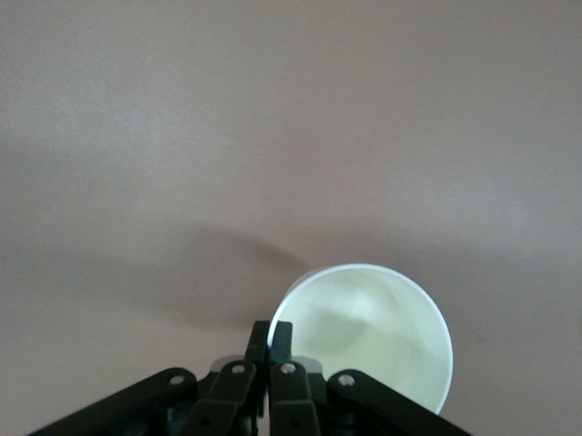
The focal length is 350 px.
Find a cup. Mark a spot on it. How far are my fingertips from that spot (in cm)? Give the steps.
Where the fingertips would meet: at (271, 355), depth ≈ 16.4 cm
Cup: at (360, 317), depth ≈ 21.1 cm
Forward = object depth − fingertip depth = 21.1 − 16.4 = 4.7 cm
Right of the fingertips ≈ 5.0 cm
Down from the fingertips ≈ -0.5 cm
Straight-line distance = √(forward² + right² + down²) = √(4.7² + 5.0² + (-0.5)²) = 6.9 cm
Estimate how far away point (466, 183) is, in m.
0.270
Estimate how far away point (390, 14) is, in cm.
25.4
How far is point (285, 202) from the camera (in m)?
0.260
